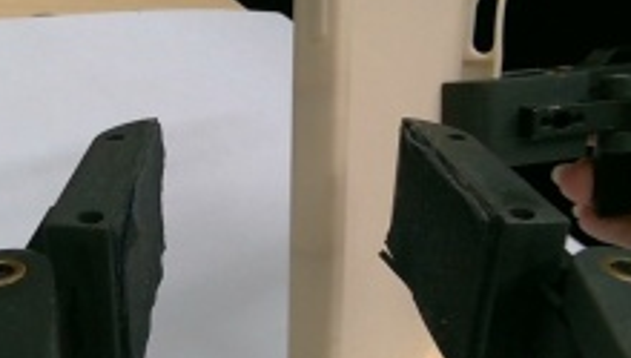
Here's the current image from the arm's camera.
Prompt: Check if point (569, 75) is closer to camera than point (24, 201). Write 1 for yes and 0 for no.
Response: 1

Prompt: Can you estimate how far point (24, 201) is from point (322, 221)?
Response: Roughly 20.9 cm.

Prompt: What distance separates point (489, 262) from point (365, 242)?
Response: Around 7.0 cm, point to point.

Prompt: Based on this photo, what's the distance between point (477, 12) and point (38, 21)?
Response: The distance is about 32.5 cm.

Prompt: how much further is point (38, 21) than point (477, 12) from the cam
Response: 22.1 cm, approximately.

